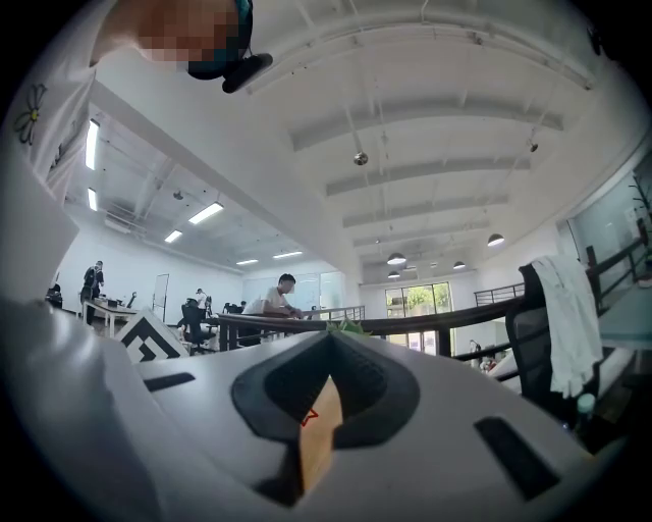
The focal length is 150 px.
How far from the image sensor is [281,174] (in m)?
1.989

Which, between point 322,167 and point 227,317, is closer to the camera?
point 227,317

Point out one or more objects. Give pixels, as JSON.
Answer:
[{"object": "red star", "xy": [310, 416]}]

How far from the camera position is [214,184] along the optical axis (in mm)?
1167

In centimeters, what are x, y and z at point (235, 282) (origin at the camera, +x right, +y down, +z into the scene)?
(-431.0, 117.6, 640.0)

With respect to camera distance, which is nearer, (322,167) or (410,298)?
(322,167)

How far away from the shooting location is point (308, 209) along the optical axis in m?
2.754

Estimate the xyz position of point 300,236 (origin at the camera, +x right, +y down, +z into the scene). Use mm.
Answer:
(-463, -339, 2384)

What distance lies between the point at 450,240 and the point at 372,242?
3328mm

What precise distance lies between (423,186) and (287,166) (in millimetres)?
3207

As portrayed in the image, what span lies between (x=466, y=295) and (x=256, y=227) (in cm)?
858.6

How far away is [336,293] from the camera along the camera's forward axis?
568.0 centimetres

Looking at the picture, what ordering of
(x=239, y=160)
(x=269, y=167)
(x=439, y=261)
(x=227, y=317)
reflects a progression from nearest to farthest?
(x=227, y=317), (x=239, y=160), (x=269, y=167), (x=439, y=261)

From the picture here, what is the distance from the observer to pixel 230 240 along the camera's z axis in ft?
18.236

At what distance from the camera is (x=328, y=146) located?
94.47 inches

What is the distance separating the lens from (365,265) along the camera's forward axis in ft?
22.628

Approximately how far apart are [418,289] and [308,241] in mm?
5513

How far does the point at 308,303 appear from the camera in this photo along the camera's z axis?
18.680ft
